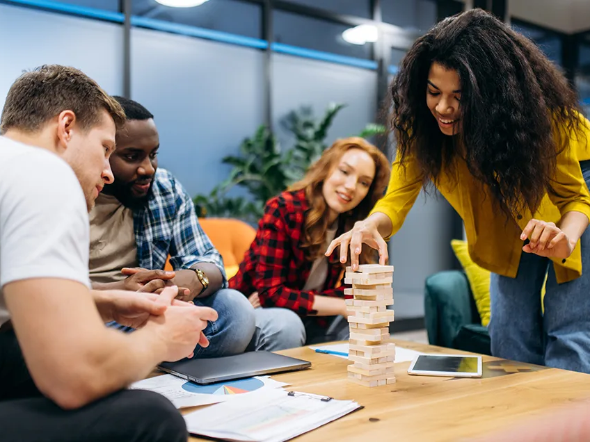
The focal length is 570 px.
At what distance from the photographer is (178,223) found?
2.04 meters

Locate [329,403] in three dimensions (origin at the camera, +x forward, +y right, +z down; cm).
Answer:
(114, 7, 37)

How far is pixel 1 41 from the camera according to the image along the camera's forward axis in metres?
3.63

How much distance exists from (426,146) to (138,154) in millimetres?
926

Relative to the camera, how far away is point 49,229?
2.41ft

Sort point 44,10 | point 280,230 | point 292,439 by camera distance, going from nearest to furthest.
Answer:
point 292,439, point 280,230, point 44,10

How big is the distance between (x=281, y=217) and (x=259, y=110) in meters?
2.61

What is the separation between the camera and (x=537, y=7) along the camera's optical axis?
5774 mm

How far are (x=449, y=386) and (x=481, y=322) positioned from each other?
1.67 meters

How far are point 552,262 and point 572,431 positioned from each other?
796 millimetres

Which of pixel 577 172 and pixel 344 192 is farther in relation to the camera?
pixel 344 192

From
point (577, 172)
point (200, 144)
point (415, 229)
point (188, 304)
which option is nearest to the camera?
point (188, 304)

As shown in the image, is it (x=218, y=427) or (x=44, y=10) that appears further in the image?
(x=44, y=10)

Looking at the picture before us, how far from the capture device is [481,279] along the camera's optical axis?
288 cm

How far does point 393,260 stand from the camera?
5370 millimetres

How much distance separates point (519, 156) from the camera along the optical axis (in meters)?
1.53

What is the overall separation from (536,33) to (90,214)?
541 cm

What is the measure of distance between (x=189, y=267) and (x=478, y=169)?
38.5 inches

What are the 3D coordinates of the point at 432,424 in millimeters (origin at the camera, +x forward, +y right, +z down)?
(1048, 254, 376)

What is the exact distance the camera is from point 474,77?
4.80 ft

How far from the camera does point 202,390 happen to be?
1289 mm

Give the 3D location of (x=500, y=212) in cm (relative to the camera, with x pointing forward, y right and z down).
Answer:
(177, 64, -3)

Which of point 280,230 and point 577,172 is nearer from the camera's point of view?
point 577,172
